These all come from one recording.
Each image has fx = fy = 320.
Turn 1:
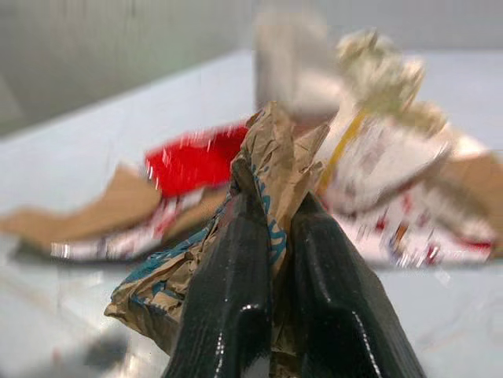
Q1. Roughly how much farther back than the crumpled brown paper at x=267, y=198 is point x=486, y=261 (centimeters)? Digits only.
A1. 10.9

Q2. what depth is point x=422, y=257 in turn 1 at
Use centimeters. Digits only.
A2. 18.8

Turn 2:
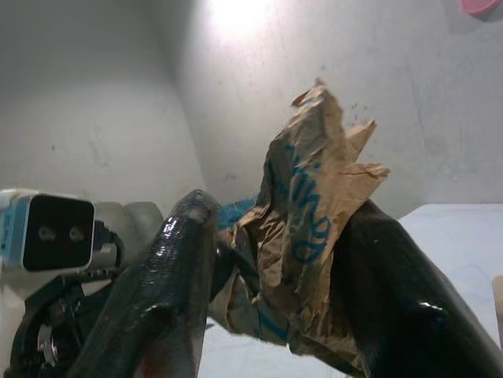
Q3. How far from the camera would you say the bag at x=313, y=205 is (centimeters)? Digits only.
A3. 7.0

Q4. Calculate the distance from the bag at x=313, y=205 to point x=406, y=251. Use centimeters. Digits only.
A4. 2.0

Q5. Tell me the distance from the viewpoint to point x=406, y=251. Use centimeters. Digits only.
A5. 6.1

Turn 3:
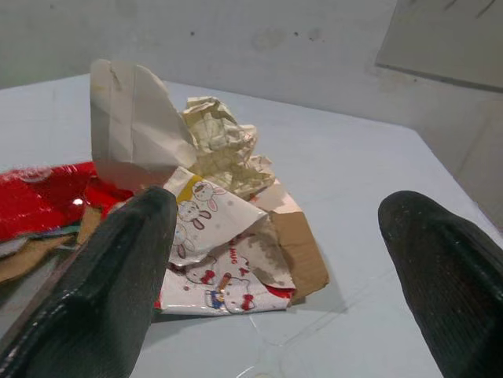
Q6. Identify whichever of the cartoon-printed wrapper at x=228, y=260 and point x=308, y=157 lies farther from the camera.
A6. point x=308, y=157

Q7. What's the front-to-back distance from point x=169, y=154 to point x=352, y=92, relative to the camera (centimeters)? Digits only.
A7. 57.9

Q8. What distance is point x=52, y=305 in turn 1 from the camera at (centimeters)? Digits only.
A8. 19.1

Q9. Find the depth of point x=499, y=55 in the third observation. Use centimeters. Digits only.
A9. 71.6

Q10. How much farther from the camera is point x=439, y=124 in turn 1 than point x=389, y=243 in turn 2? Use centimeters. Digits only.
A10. 18.9

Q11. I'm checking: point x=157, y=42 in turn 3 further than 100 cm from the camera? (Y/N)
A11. N.

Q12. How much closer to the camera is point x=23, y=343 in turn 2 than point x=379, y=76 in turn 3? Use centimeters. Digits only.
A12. 62.0

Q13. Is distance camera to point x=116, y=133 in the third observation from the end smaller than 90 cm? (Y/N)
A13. Y.

